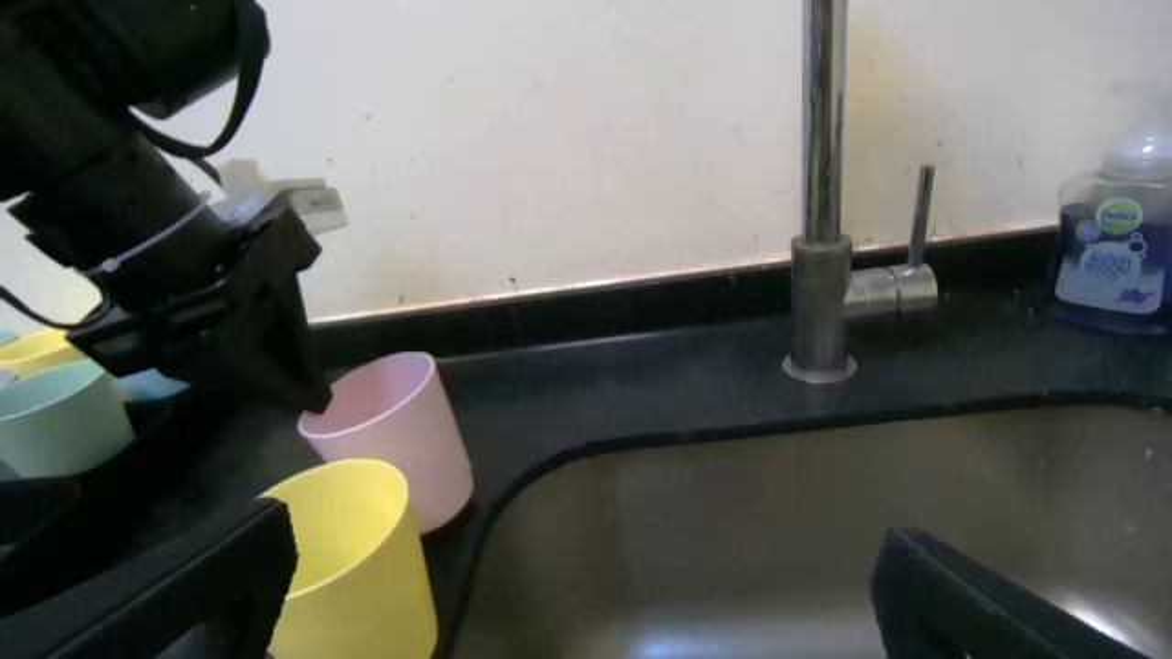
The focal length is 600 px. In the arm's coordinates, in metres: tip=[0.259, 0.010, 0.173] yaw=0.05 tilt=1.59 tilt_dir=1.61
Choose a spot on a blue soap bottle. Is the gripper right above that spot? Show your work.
Blue soap bottle: pixel (1108, 240)
Going straight down, the gripper lands: below the image
Offset right in the image ≈ 0.315 m
Offset up in the image ≈ 0.300 m
Image right, in the arm's axes = (cos(yaw), sin(yaw)) = (cos(0.05), sin(0.05)) = (0.999, 0.050)
Image up, in the arm's axes = (-sin(yaw), cos(yaw)) = (-0.050, 0.999)
Move = offset right × image right + offset up × image up = 0.315 × (0.999, 0.050) + 0.300 × (-0.050, 0.999) = (0.300, 0.315) m
Goal = tip + move = (0.259, 0.010) + (0.300, 0.315) = (0.559, 0.325) m
Distance to move = √(0.300² + 0.315²) = 0.435 m
Lined up (within 0.02 m)? 0.435 ≥ 0.02, so no
